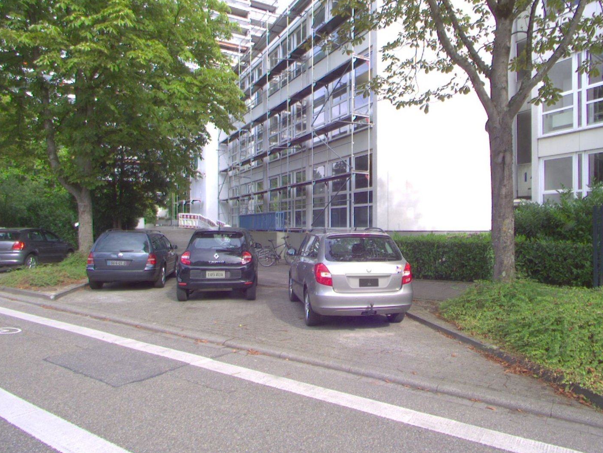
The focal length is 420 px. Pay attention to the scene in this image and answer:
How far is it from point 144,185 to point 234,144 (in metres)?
11.6

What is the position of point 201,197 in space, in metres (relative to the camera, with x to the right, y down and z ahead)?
(-7.56, -2.13, 32.84)

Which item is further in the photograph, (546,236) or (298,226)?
(298,226)

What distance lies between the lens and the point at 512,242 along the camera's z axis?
6.53 meters

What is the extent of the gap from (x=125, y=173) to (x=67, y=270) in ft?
28.5

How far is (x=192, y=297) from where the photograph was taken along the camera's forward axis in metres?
9.70

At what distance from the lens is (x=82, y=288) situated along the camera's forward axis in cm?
1084

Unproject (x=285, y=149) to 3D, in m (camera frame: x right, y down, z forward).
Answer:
(-0.78, -3.83, 22.08)

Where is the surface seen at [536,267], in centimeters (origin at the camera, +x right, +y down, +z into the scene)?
(587, 97, 1003)

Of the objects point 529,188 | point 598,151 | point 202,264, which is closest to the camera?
point 202,264

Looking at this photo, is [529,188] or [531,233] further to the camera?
[529,188]

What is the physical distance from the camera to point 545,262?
9.72 m

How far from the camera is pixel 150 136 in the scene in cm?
1947

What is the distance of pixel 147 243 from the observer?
10685 millimetres

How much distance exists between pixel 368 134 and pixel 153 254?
29.1 ft

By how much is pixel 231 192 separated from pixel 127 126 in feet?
46.4

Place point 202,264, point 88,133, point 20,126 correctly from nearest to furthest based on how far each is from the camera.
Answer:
point 202,264, point 88,133, point 20,126

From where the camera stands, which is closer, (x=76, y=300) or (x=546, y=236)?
(x=76, y=300)

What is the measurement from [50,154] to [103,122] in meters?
2.11

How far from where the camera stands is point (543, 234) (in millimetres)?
10446

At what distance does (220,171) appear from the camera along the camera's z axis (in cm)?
3125

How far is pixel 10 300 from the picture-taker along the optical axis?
9.51 metres

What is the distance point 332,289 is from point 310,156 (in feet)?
47.5
